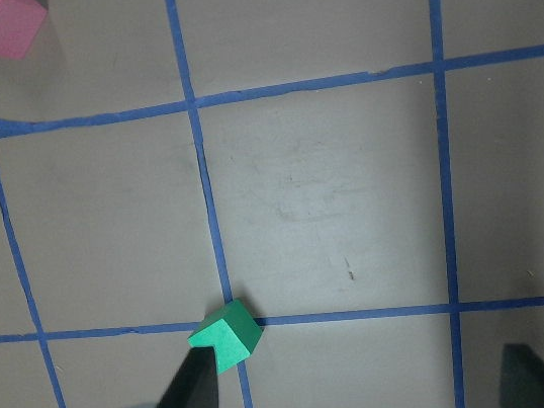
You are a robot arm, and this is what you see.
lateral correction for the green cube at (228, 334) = left
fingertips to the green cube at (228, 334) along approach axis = 11.4 in
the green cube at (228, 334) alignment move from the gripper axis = left by 4.5 in, down by 4.7 in
